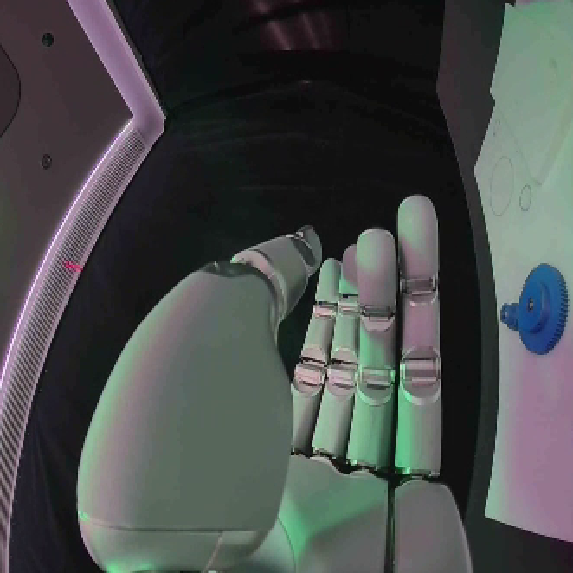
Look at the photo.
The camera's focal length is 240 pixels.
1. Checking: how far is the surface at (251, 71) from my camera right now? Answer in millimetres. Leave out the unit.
1125
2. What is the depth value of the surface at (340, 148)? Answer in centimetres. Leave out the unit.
80.4
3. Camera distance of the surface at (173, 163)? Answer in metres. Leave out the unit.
1.132
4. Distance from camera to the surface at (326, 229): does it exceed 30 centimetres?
yes
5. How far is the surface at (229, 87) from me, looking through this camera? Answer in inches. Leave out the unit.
47.9
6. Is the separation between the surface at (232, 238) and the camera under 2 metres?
yes
